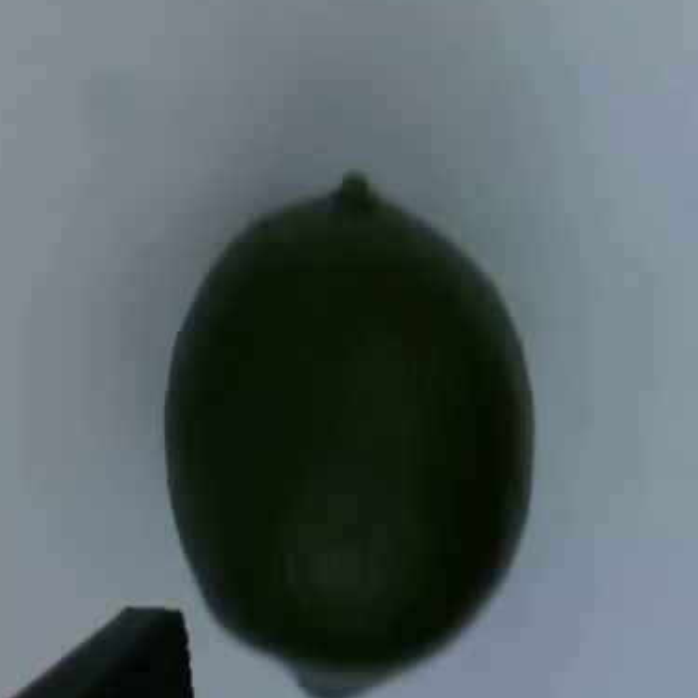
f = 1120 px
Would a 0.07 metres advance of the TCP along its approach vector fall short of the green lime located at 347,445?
No

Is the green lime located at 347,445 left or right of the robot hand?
left

